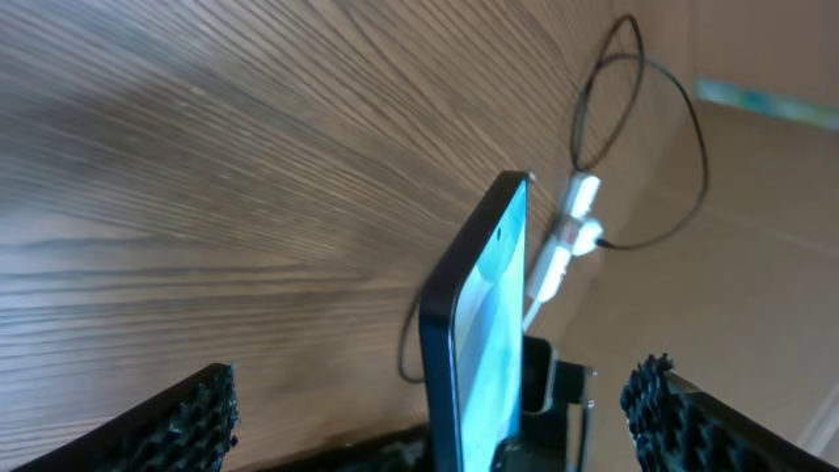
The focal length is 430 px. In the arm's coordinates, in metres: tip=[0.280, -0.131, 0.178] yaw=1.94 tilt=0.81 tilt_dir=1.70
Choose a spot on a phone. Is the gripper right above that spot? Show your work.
Phone: pixel (473, 290)
Going straight down, the gripper lands at: (416, 387)
Error right in the image ≈ 0.018 m
Error up in the image ≈ 0.017 m
Image right, in the arm's axes = (cos(yaw), sin(yaw)) = (cos(1.94), sin(1.94)) = (-0.361, 0.933)
Image up, in the arm's axes = (-sin(yaw), cos(yaw)) = (-0.933, -0.361)
Move = error right × image right + error up × image up = 0.018 × (-0.361, 0.933) + 0.017 × (-0.933, -0.361) = (-0.022, 0.011) m
Target = tip + move = (0.280, -0.131) + (-0.022, 0.011) = (0.258, -0.120) m
Length of the move = √((-0.022)² + 0.011²) = 0.025 m
Lined up (within 0.02 m)? 0.025 ≥ 0.02, so no
